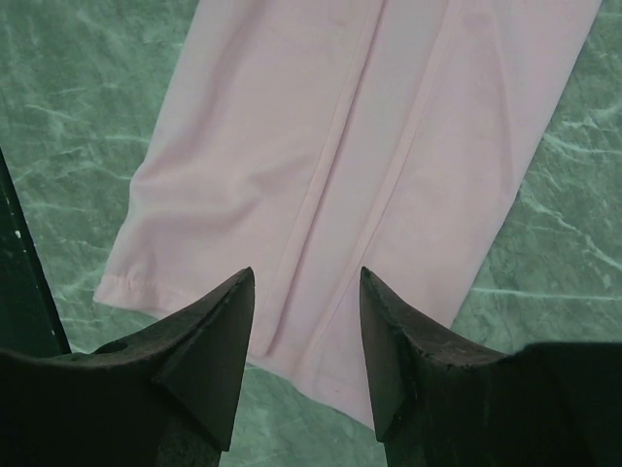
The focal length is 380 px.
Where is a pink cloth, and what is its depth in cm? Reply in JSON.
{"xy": [335, 136], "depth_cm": 26.0}
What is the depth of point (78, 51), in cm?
27.1
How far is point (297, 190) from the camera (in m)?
0.27
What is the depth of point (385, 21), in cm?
25.1
